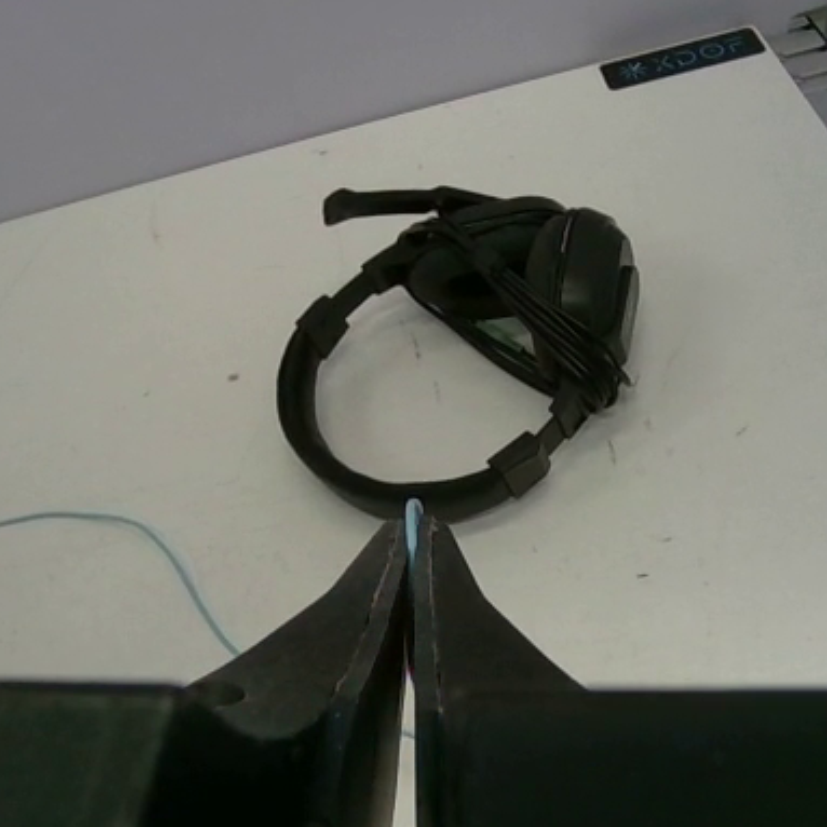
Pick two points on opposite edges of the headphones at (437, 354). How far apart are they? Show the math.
True size ≈ 17.7 cm
Edge pixels: (290, 340), (621, 373)
Size in pixels = √((621 - 290)² + (373 - 340)²) = 333 px
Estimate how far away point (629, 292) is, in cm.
41.2
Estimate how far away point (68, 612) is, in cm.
43.7
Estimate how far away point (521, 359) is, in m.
0.458
